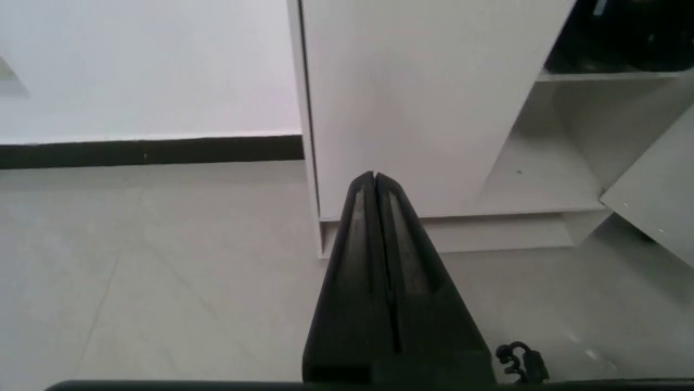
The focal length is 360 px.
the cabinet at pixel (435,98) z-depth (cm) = 41
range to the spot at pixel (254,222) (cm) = 74
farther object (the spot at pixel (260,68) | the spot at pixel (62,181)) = spot at pixel (62,181)
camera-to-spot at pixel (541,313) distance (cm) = 65
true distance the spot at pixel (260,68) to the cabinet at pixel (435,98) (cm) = 40
